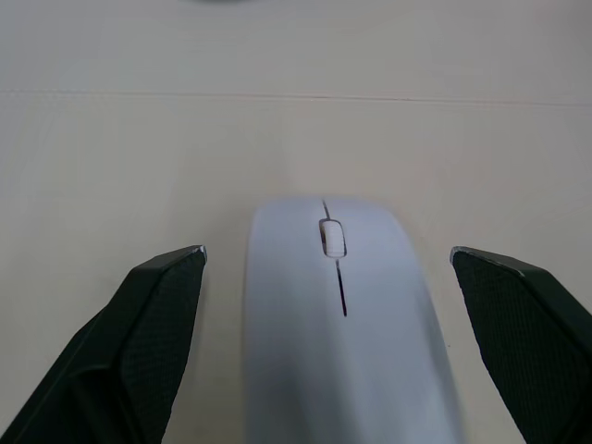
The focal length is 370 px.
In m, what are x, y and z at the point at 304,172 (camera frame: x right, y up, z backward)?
(0.004, 0.020, -0.159)

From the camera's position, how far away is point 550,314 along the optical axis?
64 millimetres

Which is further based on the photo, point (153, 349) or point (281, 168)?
point (281, 168)

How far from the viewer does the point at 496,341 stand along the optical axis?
7.8cm

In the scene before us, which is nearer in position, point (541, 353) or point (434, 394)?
point (541, 353)

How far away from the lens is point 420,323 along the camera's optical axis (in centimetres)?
10.3

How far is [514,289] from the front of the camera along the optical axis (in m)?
0.074

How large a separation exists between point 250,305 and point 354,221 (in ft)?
0.151

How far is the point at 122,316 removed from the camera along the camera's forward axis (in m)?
0.063

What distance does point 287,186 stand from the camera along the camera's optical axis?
15.4 cm

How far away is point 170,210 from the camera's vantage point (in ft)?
0.461

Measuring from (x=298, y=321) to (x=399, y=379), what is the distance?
0.030 meters

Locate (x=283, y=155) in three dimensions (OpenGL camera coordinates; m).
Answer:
(-0.005, 0.028, -0.163)

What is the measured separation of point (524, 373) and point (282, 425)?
0.053 metres

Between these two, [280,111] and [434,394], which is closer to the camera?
[434,394]

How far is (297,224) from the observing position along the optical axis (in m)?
0.123

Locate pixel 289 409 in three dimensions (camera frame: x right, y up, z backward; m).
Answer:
(-0.001, -0.046, -0.087)

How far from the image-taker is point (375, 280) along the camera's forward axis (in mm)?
111

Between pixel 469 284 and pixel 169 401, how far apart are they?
0.073 meters

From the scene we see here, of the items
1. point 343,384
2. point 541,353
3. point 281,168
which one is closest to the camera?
point 541,353

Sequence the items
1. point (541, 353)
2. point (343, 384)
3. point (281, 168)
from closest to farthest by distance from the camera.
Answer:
point (541, 353)
point (343, 384)
point (281, 168)
